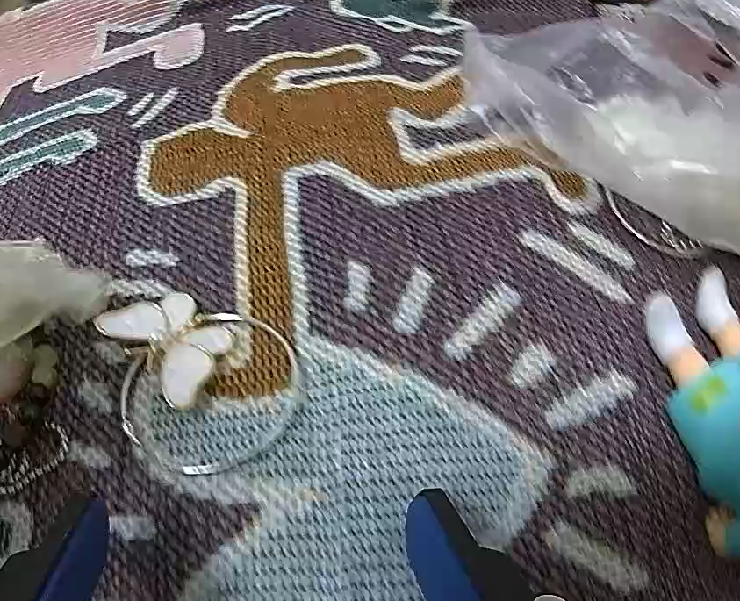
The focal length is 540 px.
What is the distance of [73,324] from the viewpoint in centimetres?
15.6

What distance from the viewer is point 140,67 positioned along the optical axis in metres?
0.261

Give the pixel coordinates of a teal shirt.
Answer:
[730, 447]

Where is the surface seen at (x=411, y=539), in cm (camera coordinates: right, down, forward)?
(1.1, 5.1, 10.9)

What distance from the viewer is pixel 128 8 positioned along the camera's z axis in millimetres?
288

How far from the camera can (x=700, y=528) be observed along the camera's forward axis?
0.386ft

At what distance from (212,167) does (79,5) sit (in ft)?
0.700

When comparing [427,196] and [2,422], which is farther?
[427,196]

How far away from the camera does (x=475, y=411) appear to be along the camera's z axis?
138mm

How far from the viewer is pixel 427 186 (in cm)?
19.0

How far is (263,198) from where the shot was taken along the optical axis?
187 millimetres

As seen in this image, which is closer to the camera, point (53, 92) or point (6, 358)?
point (6, 358)

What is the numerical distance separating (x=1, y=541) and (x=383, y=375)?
0.117 m

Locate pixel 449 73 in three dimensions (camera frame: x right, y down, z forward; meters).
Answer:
(0.040, -0.105, 0.235)

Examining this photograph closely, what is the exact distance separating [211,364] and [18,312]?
0.192 ft

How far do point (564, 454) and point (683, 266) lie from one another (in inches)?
3.50

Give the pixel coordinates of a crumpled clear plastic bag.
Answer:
[729,109]

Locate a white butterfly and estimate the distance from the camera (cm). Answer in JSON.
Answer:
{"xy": [181, 350], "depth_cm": 14.3}

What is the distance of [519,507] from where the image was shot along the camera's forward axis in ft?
0.404

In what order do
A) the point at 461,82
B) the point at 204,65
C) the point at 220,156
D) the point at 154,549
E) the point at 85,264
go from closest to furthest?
the point at 154,549
the point at 85,264
the point at 220,156
the point at 461,82
the point at 204,65
